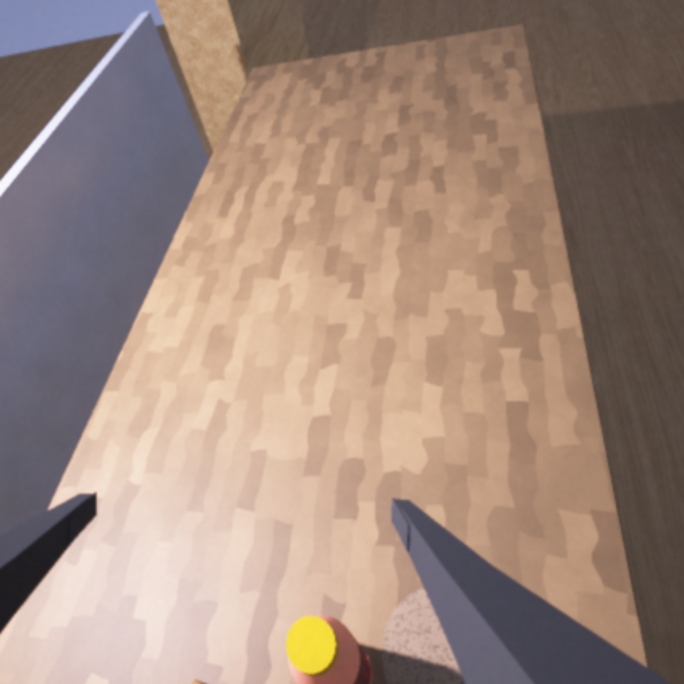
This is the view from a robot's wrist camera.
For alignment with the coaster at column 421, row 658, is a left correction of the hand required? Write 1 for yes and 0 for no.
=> 0
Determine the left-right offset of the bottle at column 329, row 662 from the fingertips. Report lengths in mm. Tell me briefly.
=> Approximately 38 millimeters right.
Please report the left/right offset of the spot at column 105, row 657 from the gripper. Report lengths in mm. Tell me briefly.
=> 143 millimeters left, approximately.
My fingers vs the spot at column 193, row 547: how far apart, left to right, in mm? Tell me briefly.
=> Something like 74 millimeters left.
